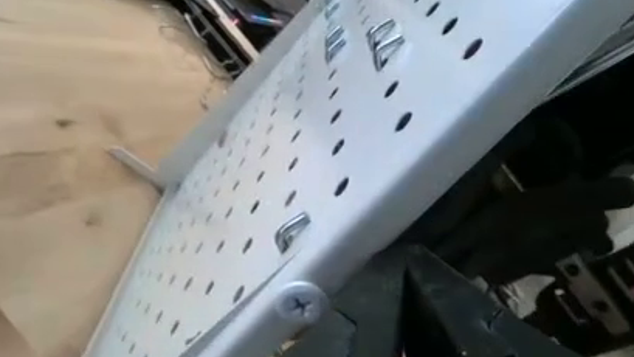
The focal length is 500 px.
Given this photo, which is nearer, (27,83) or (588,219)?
(588,219)

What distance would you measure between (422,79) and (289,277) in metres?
0.06

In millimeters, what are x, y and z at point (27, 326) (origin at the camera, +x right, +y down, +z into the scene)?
(-167, 86, 304)

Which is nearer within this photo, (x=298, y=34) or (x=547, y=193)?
(x=547, y=193)

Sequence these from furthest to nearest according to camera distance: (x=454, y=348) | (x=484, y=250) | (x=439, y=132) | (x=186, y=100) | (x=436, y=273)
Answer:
(x=186, y=100)
(x=484, y=250)
(x=439, y=132)
(x=436, y=273)
(x=454, y=348)

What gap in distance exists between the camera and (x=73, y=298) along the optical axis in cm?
33.7

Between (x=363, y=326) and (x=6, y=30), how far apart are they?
1.679ft

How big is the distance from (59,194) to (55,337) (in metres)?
0.12

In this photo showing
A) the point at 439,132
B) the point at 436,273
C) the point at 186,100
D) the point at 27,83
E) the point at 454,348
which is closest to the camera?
the point at 454,348

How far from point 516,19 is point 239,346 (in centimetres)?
10.1

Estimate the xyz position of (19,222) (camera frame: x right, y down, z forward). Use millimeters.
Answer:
(-195, 29, 346)

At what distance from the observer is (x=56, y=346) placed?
309mm

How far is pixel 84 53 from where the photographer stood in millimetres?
535

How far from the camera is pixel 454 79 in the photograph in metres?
0.12

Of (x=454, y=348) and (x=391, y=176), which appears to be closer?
(x=454, y=348)

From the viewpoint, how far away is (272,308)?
0.382 feet

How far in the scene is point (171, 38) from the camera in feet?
2.35

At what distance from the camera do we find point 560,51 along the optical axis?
10.3 centimetres

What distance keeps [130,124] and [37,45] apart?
10.5cm

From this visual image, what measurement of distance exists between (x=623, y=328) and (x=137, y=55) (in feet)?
1.88

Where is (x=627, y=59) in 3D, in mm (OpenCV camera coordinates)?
(119, -46, 183)

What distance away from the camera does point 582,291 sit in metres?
0.21

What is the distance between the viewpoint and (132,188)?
1.477 feet
